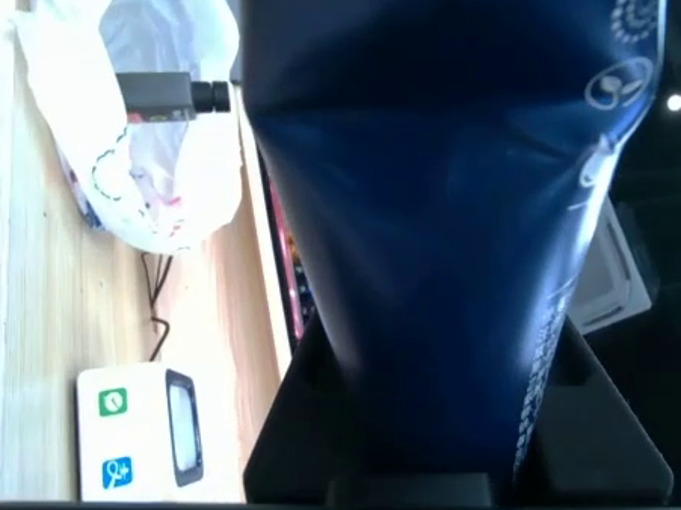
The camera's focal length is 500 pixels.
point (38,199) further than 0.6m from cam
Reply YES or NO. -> NO
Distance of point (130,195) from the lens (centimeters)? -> 42.8
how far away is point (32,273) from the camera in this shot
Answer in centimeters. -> 31.4
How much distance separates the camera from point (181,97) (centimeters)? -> 49.0
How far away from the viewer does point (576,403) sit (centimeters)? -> 7.3
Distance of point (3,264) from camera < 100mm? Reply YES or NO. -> NO
